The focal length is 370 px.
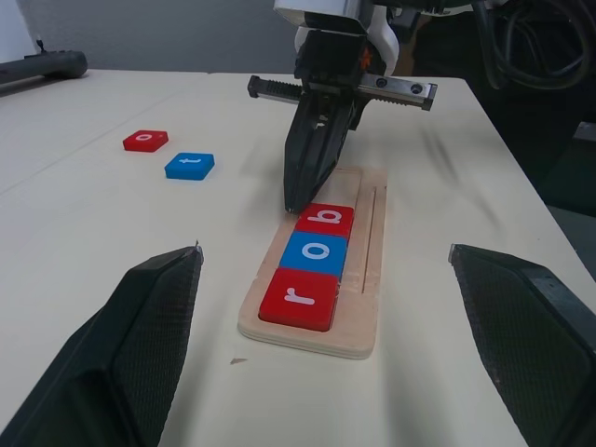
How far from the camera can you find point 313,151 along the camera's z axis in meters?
0.229

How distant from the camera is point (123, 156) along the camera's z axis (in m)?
0.350

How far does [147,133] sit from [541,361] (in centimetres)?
38.1

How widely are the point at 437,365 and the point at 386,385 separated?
0.083 feet

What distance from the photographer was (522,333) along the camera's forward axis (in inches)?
2.87

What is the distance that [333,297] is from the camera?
17.9 centimetres

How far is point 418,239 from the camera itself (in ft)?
0.776

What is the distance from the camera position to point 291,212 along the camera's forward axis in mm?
232

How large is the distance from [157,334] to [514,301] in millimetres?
72

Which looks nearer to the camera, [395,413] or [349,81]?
[395,413]

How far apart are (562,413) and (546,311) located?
0.017 m

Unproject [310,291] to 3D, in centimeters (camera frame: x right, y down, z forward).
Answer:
(0.5, 3.2, 18.2)

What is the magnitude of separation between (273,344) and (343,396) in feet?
0.128

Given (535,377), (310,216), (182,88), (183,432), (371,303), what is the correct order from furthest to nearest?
1. (182,88)
2. (310,216)
3. (371,303)
4. (183,432)
5. (535,377)

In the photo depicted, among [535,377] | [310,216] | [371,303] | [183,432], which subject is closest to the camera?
[535,377]

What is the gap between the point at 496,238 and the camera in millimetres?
237

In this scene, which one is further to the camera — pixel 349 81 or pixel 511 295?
pixel 349 81

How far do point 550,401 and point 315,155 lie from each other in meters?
0.183

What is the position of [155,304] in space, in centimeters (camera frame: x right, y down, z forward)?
(-2.8, 1.5, 7.2)

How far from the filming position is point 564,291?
0.232 ft

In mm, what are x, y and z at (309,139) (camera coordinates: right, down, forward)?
(6, -54, 232)

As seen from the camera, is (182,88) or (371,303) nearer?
(371,303)

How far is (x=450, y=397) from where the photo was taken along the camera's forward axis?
14.8 centimetres
